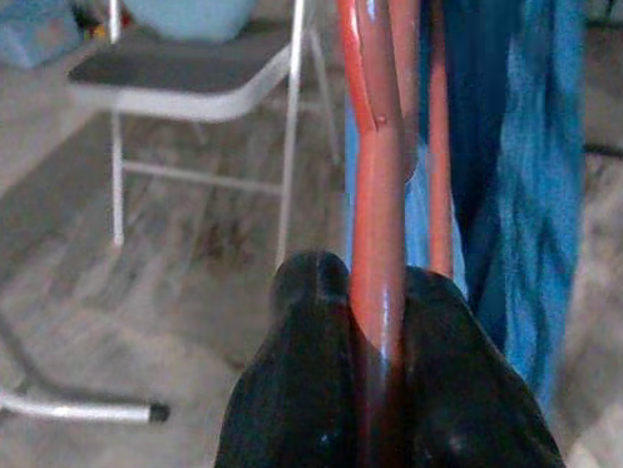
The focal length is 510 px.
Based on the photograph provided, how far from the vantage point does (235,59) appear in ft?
2.924

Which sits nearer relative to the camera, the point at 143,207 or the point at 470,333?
the point at 470,333

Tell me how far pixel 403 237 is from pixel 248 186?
37.45 inches

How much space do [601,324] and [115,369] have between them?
2.892 ft

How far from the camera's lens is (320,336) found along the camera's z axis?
6.7 cm

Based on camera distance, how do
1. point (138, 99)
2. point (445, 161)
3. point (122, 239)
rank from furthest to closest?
point (122, 239) → point (138, 99) → point (445, 161)

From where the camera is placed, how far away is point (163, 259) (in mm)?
1099

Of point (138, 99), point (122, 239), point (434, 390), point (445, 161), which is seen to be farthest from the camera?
point (122, 239)

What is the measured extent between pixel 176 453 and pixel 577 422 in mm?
641

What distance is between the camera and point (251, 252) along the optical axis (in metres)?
1.090

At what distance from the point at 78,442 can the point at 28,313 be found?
1.070 feet

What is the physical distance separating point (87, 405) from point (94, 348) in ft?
0.540

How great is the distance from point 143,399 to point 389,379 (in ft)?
2.938

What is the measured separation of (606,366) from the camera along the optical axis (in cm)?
84.1

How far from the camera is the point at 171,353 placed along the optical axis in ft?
3.044

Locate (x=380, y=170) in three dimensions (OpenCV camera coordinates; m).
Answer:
(0.011, -0.010, 0.081)

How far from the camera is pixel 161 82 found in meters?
0.858

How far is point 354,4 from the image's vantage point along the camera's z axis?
0.271 feet

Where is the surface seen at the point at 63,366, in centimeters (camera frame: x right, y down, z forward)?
(-45.2, 24.2, 92.9)

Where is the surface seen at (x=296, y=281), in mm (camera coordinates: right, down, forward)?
(-2, 8, 82)

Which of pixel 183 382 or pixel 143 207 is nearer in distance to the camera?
pixel 183 382

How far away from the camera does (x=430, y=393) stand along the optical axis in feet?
0.196
